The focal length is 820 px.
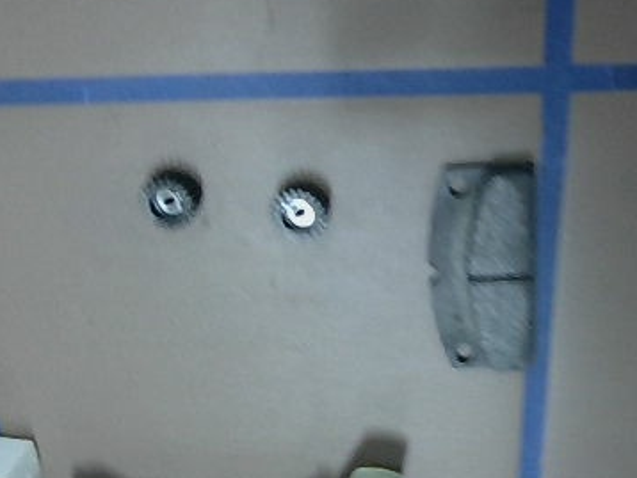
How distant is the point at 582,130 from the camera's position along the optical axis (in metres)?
0.294

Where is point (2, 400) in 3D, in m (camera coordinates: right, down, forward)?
(-0.138, 0.071, 0.376)

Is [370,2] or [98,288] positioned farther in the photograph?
[98,288]

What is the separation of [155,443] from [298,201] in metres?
0.137

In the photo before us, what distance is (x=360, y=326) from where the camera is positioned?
0.338m

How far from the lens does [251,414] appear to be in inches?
14.26

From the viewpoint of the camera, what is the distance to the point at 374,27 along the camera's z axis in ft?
0.950

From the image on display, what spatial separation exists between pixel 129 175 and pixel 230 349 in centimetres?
8.3

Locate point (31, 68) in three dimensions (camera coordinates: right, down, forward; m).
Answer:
(-0.104, -0.062, 0.312)

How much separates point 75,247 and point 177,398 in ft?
0.257

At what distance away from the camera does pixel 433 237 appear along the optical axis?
315 millimetres

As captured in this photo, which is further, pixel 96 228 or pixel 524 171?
pixel 96 228

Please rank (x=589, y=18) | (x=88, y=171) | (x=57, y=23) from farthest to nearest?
(x=88, y=171), (x=57, y=23), (x=589, y=18)

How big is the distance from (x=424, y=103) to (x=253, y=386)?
0.469ft

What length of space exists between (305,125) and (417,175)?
0.046 metres

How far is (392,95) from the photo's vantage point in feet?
0.978

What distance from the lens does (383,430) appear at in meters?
0.358

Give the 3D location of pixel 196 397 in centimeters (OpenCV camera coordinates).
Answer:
(-5.2, 6.8, 36.2)

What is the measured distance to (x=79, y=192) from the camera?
0.330 meters

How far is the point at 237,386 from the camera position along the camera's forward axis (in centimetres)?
35.8

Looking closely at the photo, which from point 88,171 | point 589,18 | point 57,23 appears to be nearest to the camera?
point 589,18

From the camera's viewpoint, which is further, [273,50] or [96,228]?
[96,228]

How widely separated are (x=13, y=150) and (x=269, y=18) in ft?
0.368
